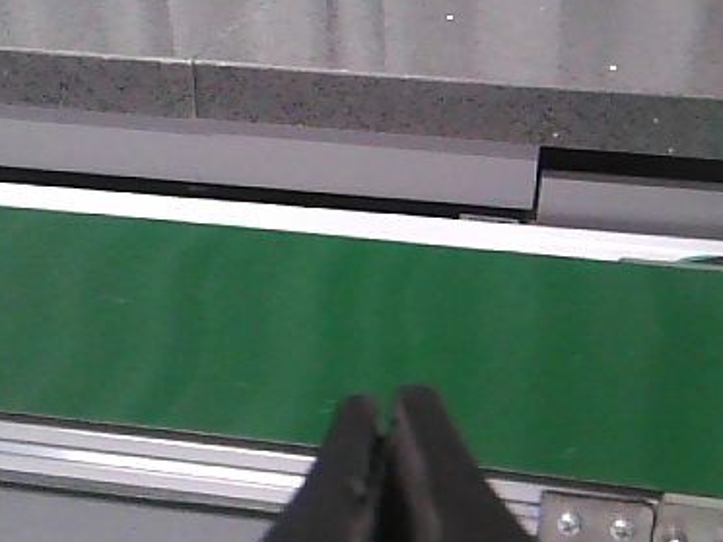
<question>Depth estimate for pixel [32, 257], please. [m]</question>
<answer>0.417 m</answer>
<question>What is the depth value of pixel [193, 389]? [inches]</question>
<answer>13.1 in</answer>
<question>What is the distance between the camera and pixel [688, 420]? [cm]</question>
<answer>32.4 cm</answer>
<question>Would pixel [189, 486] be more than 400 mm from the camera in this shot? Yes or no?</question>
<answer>no</answer>
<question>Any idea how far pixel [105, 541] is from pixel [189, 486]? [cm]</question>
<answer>7.1 cm</answer>
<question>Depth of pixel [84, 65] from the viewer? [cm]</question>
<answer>60.7 cm</answer>
